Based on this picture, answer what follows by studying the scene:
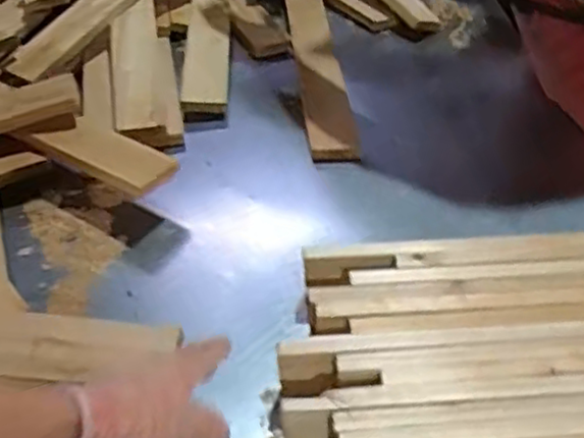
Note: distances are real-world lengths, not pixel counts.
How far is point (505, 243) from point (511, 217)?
16.7 centimetres

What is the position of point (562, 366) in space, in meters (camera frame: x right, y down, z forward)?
(0.239, 0.130, 0.636)

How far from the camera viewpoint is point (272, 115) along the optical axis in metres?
1.059

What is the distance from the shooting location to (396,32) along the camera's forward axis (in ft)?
4.143

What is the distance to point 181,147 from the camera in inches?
39.50

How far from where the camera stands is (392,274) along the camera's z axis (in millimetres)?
725

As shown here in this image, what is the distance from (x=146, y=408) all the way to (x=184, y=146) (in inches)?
21.28

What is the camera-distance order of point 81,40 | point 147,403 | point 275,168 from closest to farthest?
point 147,403, point 275,168, point 81,40

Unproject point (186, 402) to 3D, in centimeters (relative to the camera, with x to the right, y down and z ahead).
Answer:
(-7.6, 13.3, 54.2)

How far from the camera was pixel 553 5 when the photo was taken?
0.970 m

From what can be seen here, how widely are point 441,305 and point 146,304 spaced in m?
0.317

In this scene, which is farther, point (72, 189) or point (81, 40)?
point (81, 40)

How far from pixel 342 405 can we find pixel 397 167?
0.633 m

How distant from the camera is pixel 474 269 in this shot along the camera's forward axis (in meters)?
0.722

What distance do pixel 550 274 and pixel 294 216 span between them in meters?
0.349

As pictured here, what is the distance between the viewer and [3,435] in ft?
1.403

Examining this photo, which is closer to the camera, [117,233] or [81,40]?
[117,233]

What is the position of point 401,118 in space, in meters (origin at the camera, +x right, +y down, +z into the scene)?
(0.178, -0.164, 1.161)

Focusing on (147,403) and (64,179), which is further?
(64,179)

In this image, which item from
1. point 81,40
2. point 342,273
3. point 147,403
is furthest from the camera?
point 81,40

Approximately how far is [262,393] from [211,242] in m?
0.237

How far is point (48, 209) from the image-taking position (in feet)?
2.965

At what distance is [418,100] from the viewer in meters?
1.145
